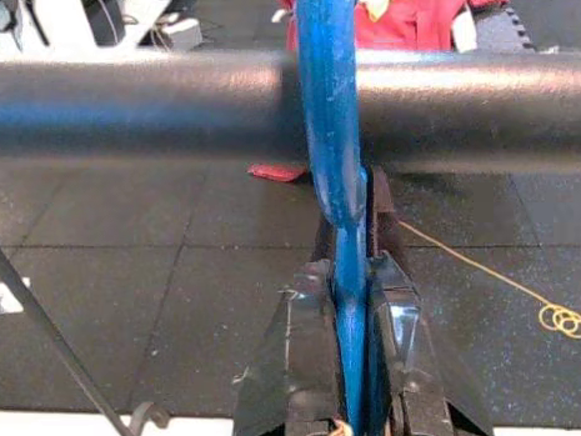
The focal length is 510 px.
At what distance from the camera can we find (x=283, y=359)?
0.237ft

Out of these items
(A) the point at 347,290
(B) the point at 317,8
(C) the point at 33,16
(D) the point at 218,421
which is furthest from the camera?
(C) the point at 33,16

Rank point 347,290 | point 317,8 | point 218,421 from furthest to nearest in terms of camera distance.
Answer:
point 218,421 > point 347,290 > point 317,8

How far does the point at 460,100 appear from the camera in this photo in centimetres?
9.1

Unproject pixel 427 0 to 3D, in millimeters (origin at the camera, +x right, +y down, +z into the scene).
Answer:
(305, -482, 1109)

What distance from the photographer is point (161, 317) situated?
43.68 inches

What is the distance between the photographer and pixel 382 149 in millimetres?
96

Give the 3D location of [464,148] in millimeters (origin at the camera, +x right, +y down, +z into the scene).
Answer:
(33, -13, 96)

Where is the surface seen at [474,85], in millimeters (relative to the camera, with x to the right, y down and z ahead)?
(34, -24, 92)

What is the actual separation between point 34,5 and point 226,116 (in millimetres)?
1783

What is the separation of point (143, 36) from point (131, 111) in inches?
80.77

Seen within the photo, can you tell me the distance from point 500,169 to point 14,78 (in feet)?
0.321

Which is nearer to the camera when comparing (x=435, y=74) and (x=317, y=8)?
(x=317, y=8)

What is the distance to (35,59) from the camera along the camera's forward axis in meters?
0.098

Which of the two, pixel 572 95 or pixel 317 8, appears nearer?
pixel 317 8

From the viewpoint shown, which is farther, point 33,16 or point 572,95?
point 33,16

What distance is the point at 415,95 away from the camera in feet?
0.301

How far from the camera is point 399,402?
0.066m

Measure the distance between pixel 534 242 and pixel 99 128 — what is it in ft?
4.061

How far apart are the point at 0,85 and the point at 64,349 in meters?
0.611

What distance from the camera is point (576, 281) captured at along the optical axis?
1.080 meters

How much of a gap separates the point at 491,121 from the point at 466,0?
1122mm

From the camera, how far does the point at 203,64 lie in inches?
3.67
